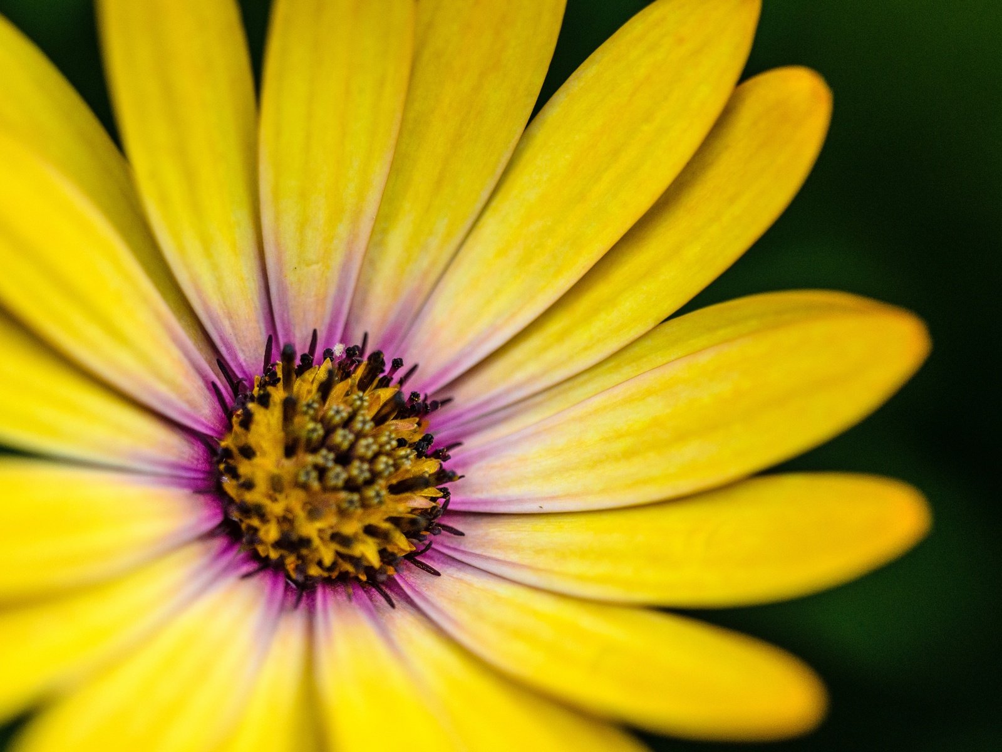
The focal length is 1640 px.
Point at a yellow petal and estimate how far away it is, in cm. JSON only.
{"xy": [704, 541], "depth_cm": 7.7}
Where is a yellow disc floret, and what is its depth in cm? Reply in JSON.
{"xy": [332, 469], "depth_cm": 8.3}
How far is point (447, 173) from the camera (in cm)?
8.4
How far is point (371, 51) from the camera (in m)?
0.079
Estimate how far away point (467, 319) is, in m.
0.088
